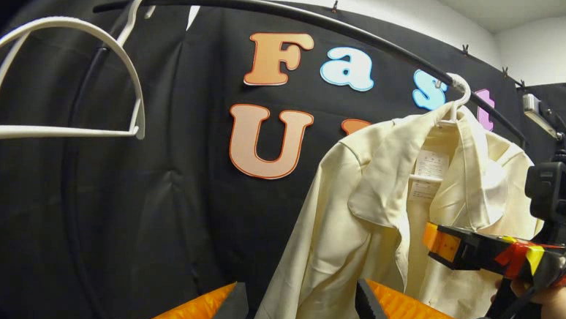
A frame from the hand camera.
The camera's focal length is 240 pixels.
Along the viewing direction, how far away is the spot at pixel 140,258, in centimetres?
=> 66.5 cm
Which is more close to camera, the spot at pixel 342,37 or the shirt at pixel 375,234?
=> The shirt at pixel 375,234
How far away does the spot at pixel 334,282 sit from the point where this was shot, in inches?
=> 12.6 in
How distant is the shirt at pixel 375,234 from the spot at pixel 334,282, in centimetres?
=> 11.8 cm
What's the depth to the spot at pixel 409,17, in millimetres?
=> 892 mm
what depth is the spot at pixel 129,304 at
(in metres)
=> 0.539 m
